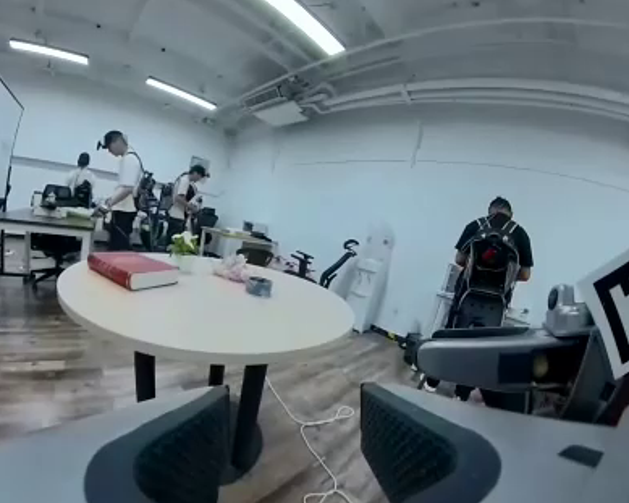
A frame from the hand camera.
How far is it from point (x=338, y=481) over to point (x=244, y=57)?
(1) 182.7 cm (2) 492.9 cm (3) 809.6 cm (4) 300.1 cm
(2) 492.9 cm
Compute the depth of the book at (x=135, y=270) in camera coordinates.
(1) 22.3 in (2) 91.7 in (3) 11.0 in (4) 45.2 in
(1) 22.3 in
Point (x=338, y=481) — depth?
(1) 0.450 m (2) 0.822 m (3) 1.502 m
(2) 0.822 m
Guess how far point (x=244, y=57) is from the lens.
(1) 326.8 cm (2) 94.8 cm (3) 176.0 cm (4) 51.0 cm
(1) 326.8 cm
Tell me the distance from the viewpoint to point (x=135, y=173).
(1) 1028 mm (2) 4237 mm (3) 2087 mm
(3) 2087 mm
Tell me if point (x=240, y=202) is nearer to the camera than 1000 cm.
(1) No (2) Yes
(2) Yes
